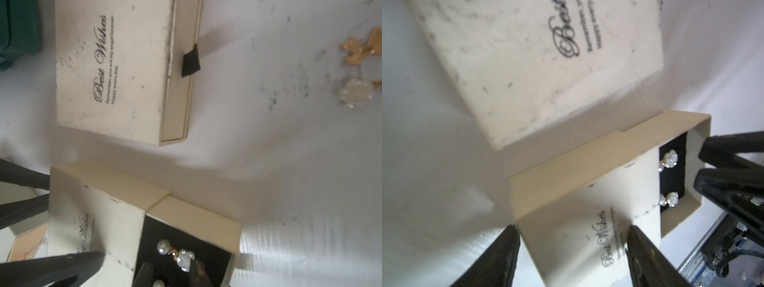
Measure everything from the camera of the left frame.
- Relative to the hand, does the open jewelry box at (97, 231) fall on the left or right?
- Left, judging by the image.
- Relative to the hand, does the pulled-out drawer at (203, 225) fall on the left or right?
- Right, judging by the image.
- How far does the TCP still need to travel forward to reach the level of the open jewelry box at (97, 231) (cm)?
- Approximately 3.0 centimeters.
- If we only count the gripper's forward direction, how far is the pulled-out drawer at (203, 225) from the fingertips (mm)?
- Looks like 20 millimeters.
